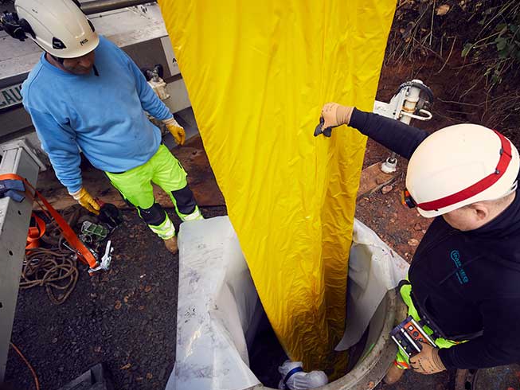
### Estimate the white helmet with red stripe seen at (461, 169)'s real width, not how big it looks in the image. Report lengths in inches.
About 8.4 in.

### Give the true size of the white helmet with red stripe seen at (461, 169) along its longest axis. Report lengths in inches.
Probably 12.2 in.

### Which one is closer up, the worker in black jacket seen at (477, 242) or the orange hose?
The worker in black jacket, it seems.

